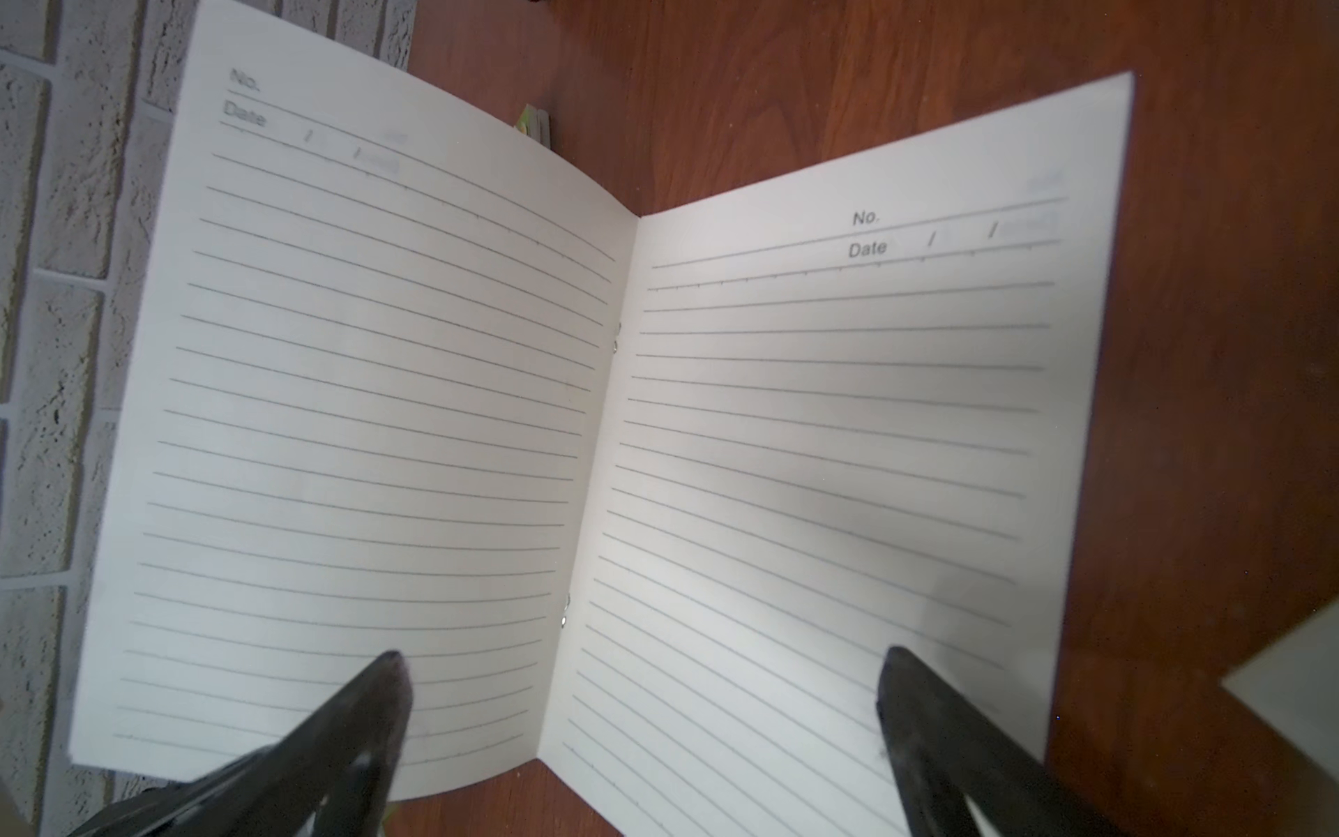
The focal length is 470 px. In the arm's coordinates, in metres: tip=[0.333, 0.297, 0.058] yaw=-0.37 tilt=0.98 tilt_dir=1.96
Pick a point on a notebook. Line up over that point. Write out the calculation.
Notebook: at (588, 451)
Going straight down, the gripper lands at: (776, 634)
Gap right in the image ≈ -0.080 m
Gap up in the image ≈ 0.052 m
Image right, in the arm's axes = (cos(yaw), sin(yaw)) = (cos(-0.37), sin(-0.37)) = (0.932, -0.362)
Image up, in the arm's axes = (-sin(yaw), cos(yaw)) = (0.362, 0.932)
Move = gap right × image right + gap up × image up = -0.080 × (0.932, -0.362) + 0.052 × (0.362, 0.932) = (-0.056, 0.077) m
New position = tip + move = (0.333, 0.297) + (-0.056, 0.077) = (0.277, 0.374) m
Distance to move = √((-0.056)² + 0.077²) = 0.095 m
Lined up already (within 0.02 m)? 0.095 ≥ 0.02, so no
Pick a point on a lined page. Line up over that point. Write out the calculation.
Lined page: at (834, 489)
Going straight down, the gripper lands at: (776, 634)
Gap right in the image ≈ 0.019 m
Gap up in the image ≈ 0.036 m
Image right, in the arm's axes = (cos(yaw), sin(yaw)) = (cos(-0.37), sin(-0.37)) = (0.932, -0.362)
Image up, in the arm's axes = (-sin(yaw), cos(yaw)) = (0.362, 0.932)
Move = gap right × image right + gap up × image up = 0.019 × (0.932, -0.362) + 0.036 × (0.362, 0.932) = (0.031, 0.027) m
New position = tip + move = (0.333, 0.297) + (0.031, 0.027) = (0.364, 0.324) m
Distance to move = √(0.031² + 0.027²) = 0.041 m
Lined up already (within 0.02 m)? 0.041 ≥ 0.02, so no
